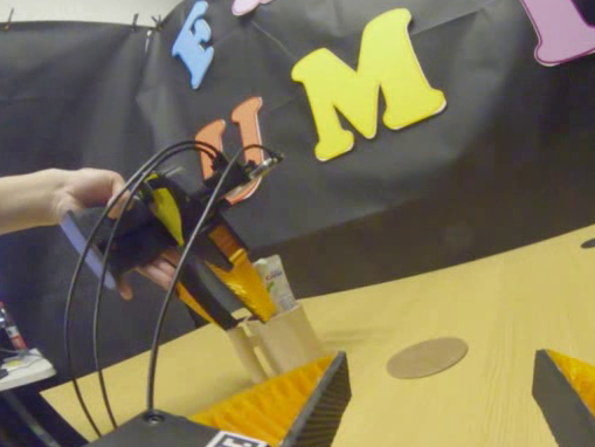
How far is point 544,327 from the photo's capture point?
0.292 metres

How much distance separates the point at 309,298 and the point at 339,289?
82 mm

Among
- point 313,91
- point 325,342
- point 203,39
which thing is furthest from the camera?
point 203,39

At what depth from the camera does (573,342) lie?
0.238 meters

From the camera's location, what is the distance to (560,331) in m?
0.267

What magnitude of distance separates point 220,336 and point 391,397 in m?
0.559

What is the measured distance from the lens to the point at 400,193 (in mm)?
765

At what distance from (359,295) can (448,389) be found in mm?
483

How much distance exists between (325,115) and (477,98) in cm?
36.6

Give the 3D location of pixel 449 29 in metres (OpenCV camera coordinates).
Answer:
(0.287, -0.466, 0.644)

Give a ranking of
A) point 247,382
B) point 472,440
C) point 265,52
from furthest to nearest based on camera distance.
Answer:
point 265,52
point 247,382
point 472,440

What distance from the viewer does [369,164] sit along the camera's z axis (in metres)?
0.797

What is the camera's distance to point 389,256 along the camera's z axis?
2.669ft

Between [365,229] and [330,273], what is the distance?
0.540 ft

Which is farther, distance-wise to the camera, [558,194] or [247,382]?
[558,194]

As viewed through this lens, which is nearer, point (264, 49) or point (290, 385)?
point (290, 385)

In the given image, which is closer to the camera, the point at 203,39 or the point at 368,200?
the point at 368,200

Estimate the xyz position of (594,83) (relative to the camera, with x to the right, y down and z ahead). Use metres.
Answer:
(0.517, -0.293, 0.474)

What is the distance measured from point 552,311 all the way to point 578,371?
0.274 meters

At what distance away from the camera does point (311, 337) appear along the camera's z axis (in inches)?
17.08

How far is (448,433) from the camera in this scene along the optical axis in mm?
208

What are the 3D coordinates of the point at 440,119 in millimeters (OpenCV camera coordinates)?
(278, -237, 684)

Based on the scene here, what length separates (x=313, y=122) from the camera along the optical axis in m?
0.887
